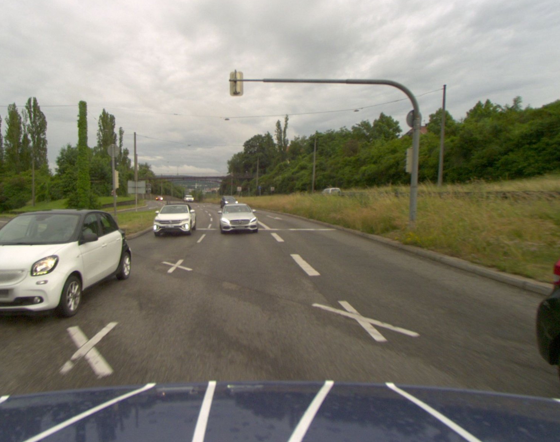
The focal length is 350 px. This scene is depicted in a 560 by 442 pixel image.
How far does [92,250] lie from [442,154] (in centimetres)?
4065

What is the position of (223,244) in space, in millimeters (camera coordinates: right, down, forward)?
(-2367, 959, 13600)

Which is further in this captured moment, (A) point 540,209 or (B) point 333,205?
(B) point 333,205

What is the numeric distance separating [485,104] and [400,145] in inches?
881

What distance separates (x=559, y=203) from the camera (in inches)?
418

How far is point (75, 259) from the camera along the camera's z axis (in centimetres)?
469

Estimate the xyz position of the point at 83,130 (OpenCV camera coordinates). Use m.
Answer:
(-19.70, -9.09, 31.24)

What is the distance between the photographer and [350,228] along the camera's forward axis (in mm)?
16936

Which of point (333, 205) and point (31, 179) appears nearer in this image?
point (333, 205)

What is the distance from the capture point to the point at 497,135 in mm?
37879

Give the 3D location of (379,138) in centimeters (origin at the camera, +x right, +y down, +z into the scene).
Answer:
(1828, -1625, 7209)

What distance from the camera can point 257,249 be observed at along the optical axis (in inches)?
491

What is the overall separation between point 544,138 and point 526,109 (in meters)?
14.2

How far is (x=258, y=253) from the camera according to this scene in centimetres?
1165

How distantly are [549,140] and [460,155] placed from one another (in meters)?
8.02

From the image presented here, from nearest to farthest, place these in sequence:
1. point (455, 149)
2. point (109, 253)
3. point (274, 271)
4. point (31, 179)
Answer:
point (109, 253)
point (274, 271)
point (455, 149)
point (31, 179)

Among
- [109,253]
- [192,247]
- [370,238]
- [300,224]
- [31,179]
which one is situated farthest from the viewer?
[31,179]

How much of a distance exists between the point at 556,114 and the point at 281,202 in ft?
84.0

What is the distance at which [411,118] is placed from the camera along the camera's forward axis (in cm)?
1235

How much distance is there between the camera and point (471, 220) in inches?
437

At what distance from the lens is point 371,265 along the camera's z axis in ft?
30.9

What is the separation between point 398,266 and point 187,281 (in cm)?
534

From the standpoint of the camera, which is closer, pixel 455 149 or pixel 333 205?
pixel 333 205
